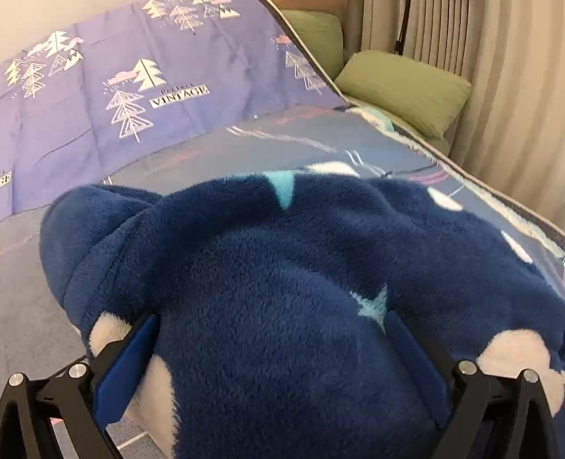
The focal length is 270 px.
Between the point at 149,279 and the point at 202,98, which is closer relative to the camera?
the point at 149,279

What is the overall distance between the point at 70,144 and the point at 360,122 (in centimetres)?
66.5

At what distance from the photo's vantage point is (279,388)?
2.76 inches

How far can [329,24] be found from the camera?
936 mm

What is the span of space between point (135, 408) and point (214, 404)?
0.041m

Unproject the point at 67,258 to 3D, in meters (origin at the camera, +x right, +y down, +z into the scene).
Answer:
(-0.112, 0.014, 0.105)

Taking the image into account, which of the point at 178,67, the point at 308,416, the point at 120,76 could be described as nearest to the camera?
the point at 308,416

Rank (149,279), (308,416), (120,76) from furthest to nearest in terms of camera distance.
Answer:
(120,76), (149,279), (308,416)

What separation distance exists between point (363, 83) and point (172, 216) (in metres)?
1.045

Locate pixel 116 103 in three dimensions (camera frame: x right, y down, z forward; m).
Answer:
(-0.413, -0.324, 0.519)

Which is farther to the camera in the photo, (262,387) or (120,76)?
(120,76)

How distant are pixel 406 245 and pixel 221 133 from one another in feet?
1.714

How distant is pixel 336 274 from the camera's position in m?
0.106

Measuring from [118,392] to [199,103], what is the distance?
67.4cm

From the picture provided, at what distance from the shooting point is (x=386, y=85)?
32.93 inches

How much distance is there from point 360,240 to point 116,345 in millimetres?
108

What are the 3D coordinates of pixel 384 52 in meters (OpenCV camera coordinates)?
(0.444, -0.769, 0.902)

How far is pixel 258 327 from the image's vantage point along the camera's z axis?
3.24 inches

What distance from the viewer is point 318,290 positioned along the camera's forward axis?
0.096 m

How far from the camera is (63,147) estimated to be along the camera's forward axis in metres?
0.434

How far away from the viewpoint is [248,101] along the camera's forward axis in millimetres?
657

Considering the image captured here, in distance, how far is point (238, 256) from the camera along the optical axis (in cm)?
10.0

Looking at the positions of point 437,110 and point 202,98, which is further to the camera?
point 437,110
